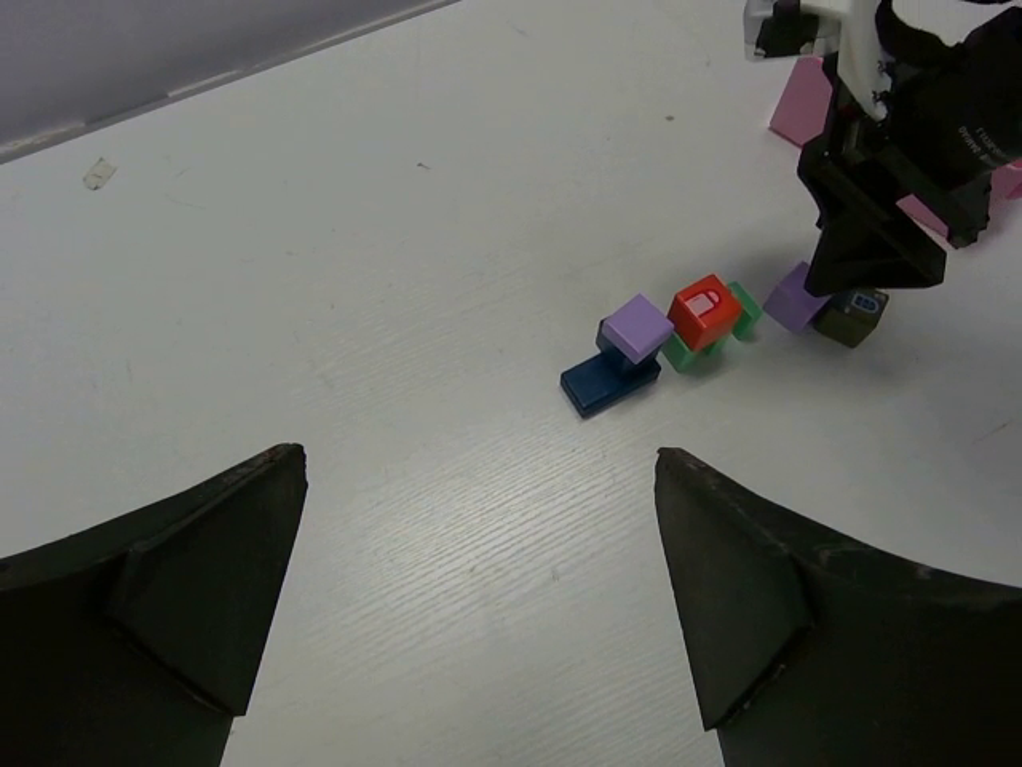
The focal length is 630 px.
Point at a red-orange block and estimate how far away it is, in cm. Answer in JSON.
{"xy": [705, 312], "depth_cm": 36.7}
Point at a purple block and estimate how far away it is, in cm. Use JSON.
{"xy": [636, 328], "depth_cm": 36.5}
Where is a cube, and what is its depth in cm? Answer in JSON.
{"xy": [594, 387], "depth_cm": 40.0}
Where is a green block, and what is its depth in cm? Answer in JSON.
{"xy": [751, 310], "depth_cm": 40.2}
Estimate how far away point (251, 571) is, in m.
0.12
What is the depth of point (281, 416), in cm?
41.5
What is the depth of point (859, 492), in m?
0.38
